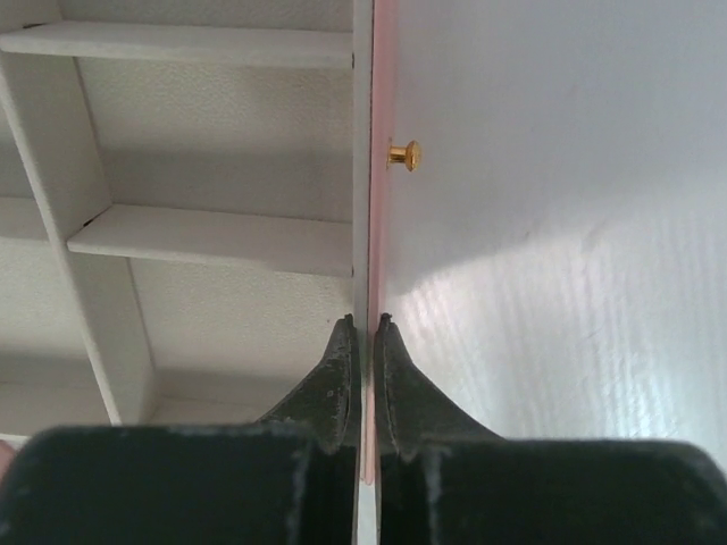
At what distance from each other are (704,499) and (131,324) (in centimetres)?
16.2

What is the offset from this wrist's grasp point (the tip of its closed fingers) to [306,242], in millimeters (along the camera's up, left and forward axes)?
(25, 17, -18)

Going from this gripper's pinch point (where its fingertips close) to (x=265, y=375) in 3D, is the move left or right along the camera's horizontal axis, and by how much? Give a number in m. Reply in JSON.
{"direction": "left", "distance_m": 0.036}

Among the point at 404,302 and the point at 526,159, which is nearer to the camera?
the point at 526,159

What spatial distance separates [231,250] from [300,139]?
34 millimetres

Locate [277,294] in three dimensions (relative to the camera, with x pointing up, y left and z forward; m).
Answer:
(-0.007, 0.026, 0.153)

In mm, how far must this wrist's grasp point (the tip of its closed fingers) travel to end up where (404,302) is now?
17

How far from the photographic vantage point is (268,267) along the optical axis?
126 mm

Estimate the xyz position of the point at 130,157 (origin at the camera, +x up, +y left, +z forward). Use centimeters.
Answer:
(3.2, 6.5, 13.8)

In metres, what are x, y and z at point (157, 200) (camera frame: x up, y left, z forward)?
(0.021, 0.060, 0.144)

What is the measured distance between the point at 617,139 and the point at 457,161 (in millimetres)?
40

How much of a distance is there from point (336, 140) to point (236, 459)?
106 mm

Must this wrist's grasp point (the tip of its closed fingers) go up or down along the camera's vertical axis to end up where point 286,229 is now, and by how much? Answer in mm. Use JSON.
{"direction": "up", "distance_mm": 29}

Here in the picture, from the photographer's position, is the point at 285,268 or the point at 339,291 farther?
the point at 339,291

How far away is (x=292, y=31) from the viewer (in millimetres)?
116

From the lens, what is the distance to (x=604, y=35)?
0.358 feet

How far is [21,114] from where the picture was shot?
11.5cm

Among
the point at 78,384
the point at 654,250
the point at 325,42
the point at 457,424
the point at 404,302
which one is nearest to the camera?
the point at 457,424

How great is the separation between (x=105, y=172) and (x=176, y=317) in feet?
0.165

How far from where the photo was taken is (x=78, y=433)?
0.109 ft

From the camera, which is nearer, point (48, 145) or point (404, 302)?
point (48, 145)

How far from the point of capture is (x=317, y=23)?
11.6cm

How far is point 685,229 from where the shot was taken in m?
0.128

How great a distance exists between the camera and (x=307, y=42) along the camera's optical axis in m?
0.108

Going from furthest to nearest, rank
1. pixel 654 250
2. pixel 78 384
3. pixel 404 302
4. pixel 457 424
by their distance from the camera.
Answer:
pixel 78 384 → pixel 404 302 → pixel 654 250 → pixel 457 424

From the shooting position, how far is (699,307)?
5.45 inches

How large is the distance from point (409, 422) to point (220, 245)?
0.252 ft
